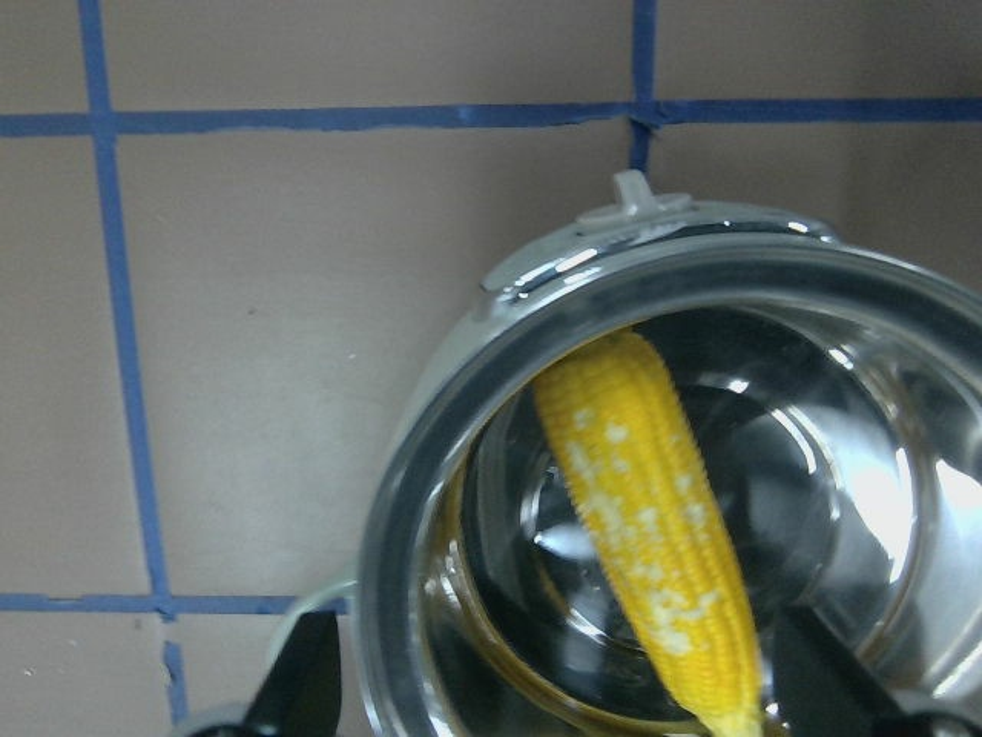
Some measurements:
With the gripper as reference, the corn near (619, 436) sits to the right.
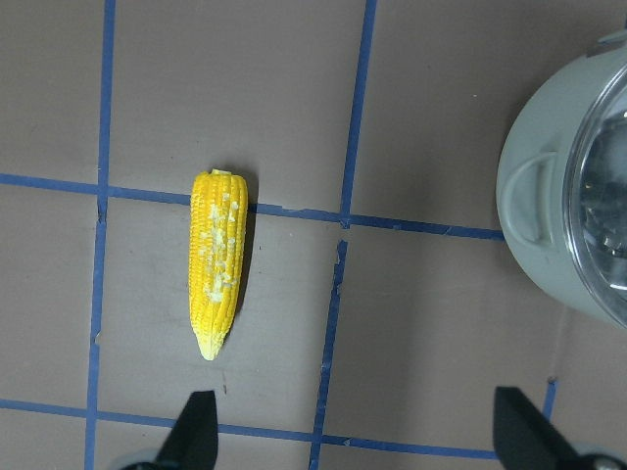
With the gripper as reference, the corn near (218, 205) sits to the left.
